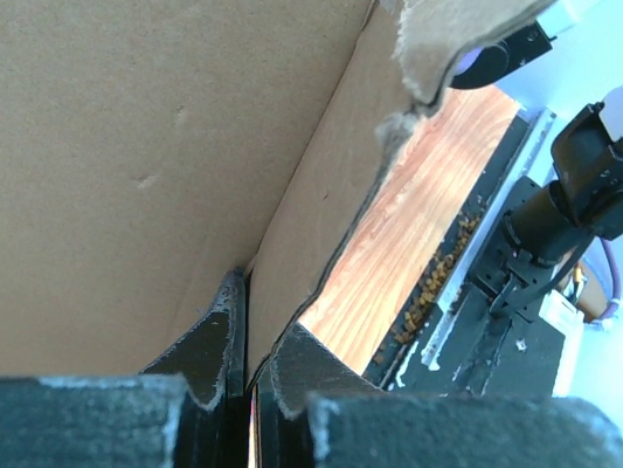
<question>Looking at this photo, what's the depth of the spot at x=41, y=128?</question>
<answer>roughly 12.3 centimeters</answer>
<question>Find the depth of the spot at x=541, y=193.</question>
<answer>roughly 50.3 centimeters</answer>
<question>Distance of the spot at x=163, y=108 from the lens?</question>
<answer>roughly 11.7 centimeters</answer>
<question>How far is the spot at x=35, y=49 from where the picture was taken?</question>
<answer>roughly 11.0 centimeters</answer>
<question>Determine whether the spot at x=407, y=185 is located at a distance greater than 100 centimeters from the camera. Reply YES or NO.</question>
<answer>NO</answer>
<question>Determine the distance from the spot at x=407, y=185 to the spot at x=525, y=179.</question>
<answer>roughly 17.2 centimeters</answer>
